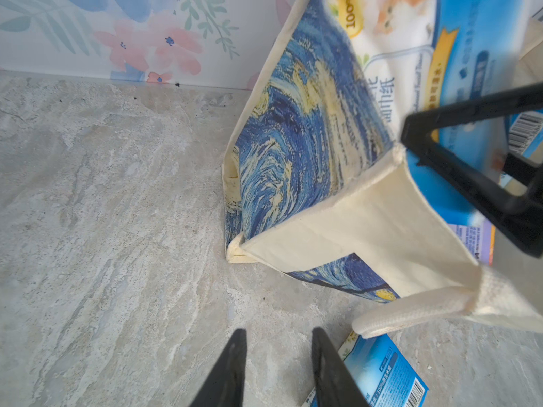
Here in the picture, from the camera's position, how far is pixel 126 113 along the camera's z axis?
14.26 inches

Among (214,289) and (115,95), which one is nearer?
(214,289)

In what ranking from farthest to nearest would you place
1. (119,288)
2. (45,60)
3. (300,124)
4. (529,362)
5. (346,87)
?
(529,362) > (45,60) > (119,288) > (300,124) > (346,87)

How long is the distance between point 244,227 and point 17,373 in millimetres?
258

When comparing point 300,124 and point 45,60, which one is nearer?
point 300,124

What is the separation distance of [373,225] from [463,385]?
0.46m

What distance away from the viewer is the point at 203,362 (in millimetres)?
277

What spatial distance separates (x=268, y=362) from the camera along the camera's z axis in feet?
0.97

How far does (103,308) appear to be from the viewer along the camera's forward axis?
10.61 inches

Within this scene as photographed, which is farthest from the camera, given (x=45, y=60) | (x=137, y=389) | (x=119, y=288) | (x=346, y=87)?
(x=45, y=60)

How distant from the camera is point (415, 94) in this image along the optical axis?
13.2 centimetres

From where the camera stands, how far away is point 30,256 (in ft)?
0.88

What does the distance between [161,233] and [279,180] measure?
19.9 cm

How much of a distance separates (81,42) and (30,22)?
4.9cm

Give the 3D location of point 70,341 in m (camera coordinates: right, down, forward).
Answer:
(-0.215, 0.138, 0.252)

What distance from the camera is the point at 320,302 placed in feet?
1.13

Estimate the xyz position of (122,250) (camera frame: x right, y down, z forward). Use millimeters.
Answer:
(-188, 55, 296)

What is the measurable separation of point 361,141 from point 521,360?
0.63 meters

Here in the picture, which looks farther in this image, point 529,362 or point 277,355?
point 529,362

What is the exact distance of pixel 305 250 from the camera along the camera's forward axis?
7.47 inches

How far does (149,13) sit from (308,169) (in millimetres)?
340

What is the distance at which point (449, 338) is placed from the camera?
39.1cm

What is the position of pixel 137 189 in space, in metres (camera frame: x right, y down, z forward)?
(-0.186, -0.018, 0.327)
